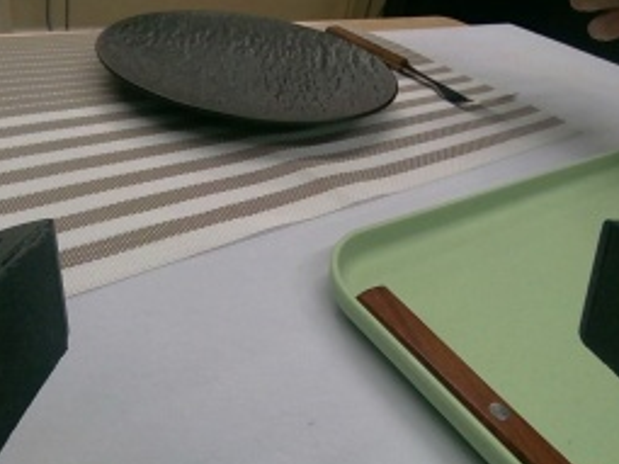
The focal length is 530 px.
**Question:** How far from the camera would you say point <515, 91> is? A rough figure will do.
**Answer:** 49 cm

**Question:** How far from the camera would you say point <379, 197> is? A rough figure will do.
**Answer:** 29 cm

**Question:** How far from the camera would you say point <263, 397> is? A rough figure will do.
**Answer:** 17 cm

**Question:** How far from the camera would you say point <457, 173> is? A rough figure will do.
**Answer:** 33 cm

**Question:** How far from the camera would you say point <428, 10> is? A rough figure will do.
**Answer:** 158 cm

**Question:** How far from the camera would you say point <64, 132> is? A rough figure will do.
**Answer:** 28 cm

